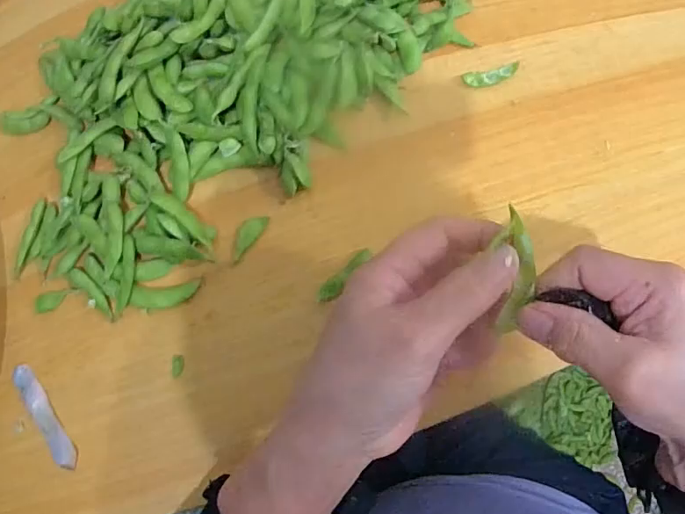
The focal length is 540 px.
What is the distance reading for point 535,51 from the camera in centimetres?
33.7

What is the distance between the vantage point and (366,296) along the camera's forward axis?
22.8cm

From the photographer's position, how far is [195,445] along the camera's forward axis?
1.008 ft

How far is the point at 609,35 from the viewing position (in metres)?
0.339

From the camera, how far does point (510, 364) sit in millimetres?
305
